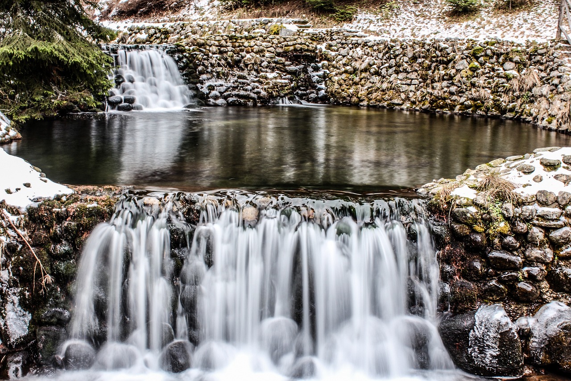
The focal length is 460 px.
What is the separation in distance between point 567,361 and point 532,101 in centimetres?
917

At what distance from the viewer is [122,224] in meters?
4.67

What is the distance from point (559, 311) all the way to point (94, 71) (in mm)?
7937

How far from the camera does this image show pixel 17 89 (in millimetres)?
7984

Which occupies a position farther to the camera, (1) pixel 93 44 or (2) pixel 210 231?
(1) pixel 93 44

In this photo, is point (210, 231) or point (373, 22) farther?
point (373, 22)

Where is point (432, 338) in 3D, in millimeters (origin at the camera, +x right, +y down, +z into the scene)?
(1457, 1464, 4504)

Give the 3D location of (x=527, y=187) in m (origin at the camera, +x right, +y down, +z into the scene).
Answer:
(2.57, -0.03, 4.83)

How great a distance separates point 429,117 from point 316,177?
7251 mm

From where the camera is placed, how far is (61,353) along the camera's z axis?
4.39 meters

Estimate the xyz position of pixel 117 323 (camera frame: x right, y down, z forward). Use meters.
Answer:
(-1.70, 1.34, 4.59)

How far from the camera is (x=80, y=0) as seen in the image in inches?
335

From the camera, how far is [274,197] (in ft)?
16.0

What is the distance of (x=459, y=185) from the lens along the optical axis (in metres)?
5.04

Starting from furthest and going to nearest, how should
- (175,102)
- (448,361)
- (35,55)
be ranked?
(175,102) > (35,55) > (448,361)

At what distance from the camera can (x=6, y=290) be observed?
443cm

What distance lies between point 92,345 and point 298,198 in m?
2.52

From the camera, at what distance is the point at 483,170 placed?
215 inches

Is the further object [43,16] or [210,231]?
[43,16]

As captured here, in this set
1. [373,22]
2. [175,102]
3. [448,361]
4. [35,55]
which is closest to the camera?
[448,361]

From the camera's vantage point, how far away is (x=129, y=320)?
15.1ft

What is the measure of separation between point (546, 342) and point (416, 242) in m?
1.45

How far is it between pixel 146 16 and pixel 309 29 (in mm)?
9351
